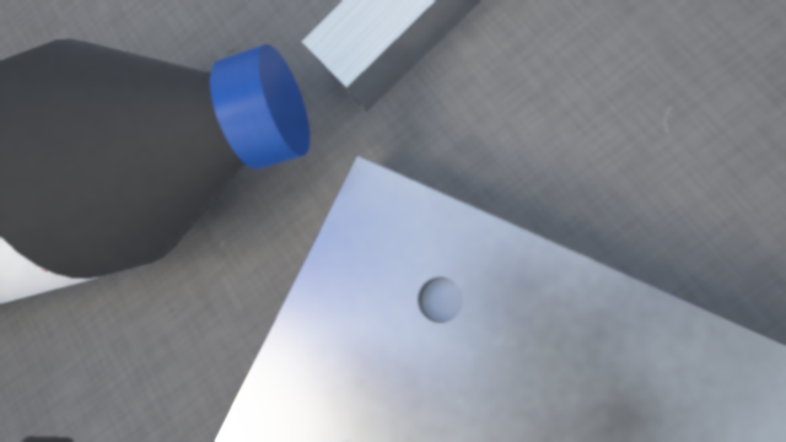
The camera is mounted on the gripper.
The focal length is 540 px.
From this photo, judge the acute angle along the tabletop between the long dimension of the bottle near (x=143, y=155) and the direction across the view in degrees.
Approx. 12 degrees
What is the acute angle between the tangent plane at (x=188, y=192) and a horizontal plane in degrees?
Approx. 79 degrees
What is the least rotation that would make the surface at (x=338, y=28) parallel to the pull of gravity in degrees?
Approx. 90 degrees
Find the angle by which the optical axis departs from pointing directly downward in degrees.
Approx. 17 degrees
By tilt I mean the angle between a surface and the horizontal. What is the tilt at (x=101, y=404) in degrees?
Approx. 0 degrees
